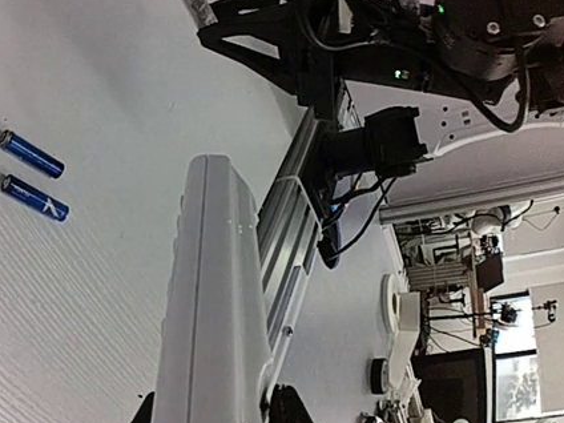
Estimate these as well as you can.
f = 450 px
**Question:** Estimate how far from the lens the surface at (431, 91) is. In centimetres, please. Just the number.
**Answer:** 26

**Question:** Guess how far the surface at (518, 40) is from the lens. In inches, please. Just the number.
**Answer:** 7

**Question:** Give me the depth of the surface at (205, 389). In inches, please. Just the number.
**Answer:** 3

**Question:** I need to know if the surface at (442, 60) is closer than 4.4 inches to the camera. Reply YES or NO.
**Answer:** NO

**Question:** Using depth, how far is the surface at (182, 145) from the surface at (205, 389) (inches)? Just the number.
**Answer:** 12

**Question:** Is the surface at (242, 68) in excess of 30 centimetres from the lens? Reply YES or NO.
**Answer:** YES

